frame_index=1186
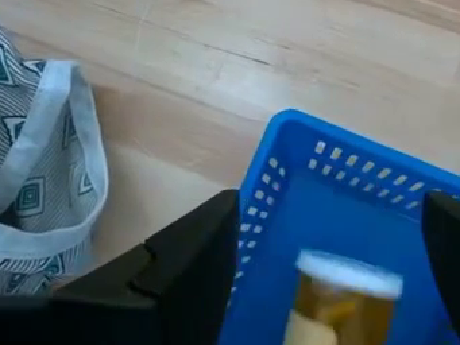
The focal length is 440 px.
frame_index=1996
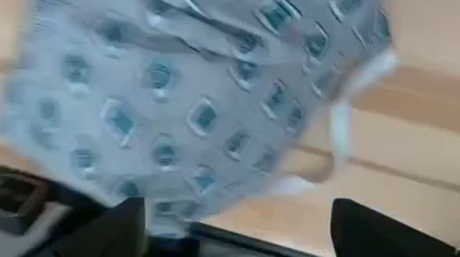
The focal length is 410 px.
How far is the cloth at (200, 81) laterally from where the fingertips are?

0.4 inches left

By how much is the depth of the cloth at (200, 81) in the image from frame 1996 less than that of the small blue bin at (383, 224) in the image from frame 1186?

1.3 inches

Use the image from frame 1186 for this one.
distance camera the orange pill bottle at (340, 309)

About 6.5 inches

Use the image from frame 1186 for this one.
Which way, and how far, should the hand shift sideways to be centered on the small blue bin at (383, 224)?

1.4 inches right

